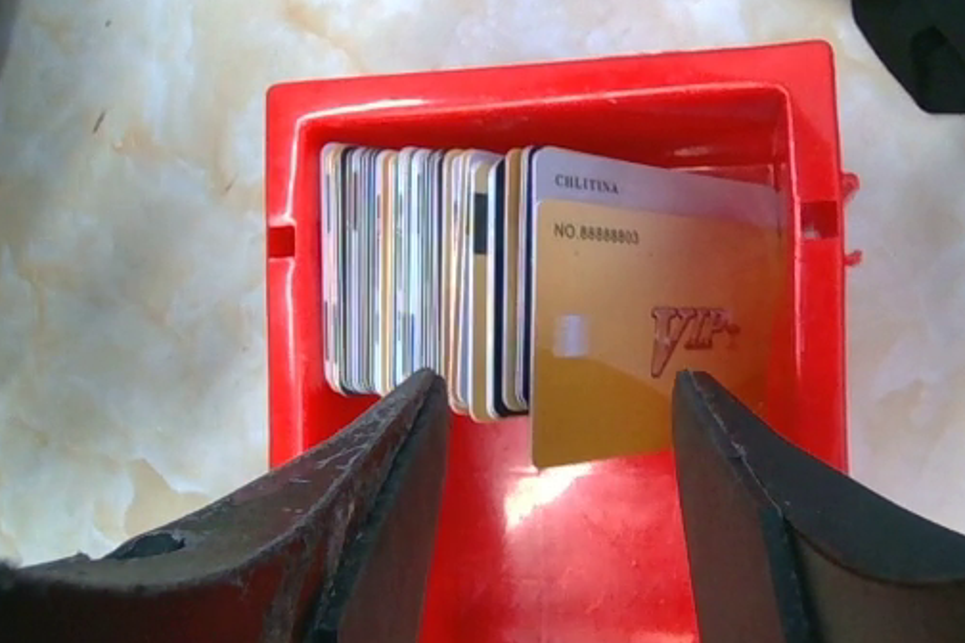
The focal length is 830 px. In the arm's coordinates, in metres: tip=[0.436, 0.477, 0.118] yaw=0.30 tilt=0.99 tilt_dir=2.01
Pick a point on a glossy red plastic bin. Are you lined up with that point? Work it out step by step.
Glossy red plastic bin: pixel (558, 626)
Going straight down, the gripper lands at: (584, 380)
Error right in the picture ≈ -0.022 m
Error up in the picture ≈ -0.073 m
Picture right, in the arm's axes = (cos(yaw), sin(yaw)) = (cos(0.30), sin(0.30)) = (0.955, 0.296)
Picture up, in the arm's axes = (-sin(yaw), cos(yaw)) = (-0.296, 0.955)
Move = error right × picture right + error up × picture up = -0.022 × (0.955, 0.296) + (-0.073) × (-0.296, 0.955) = (0.001, -0.076) m
Target = tip + move = (0.436, 0.477) + (0.001, -0.076) = (0.437, 0.401) m
Length of the move = √(0.001² + (-0.076)²) = 0.076 m
Lined up (within 0.02 m)? 0.076 ≥ 0.02, so no
